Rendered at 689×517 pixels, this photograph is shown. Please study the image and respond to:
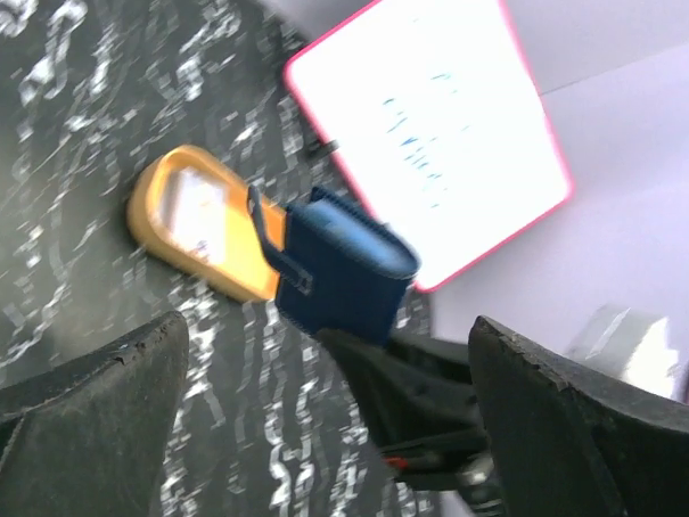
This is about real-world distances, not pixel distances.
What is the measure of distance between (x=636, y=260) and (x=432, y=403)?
2.109ft

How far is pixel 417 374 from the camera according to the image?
0.257 m

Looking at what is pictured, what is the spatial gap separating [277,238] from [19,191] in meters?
0.265

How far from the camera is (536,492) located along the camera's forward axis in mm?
98

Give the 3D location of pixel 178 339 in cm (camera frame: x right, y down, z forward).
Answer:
(-4.7, 2.3, 13.7)

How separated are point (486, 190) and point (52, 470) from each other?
29.87 inches

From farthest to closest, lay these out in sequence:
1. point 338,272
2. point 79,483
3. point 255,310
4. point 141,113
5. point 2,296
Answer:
point 255,310 > point 141,113 > point 2,296 > point 338,272 > point 79,483

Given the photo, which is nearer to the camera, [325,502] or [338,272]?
[338,272]

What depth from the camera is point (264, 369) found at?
21.68 inches

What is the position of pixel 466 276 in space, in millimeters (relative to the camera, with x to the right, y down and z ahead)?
(224, 33, 909)

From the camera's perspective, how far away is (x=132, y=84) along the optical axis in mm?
483

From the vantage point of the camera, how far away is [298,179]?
2.170ft

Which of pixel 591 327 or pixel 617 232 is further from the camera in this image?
pixel 617 232

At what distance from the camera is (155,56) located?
0.512 m

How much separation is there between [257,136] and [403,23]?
247mm

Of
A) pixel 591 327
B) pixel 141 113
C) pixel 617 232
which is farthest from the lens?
pixel 617 232

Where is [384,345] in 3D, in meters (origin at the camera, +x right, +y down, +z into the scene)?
(0.023, 0.050, 0.281)

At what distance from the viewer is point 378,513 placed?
2.182ft

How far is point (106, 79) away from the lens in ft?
1.512

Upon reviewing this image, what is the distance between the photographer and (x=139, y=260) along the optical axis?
17.81 inches

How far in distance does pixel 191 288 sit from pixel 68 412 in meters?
0.427

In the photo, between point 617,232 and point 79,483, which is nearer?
point 79,483

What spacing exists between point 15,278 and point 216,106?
296 millimetres
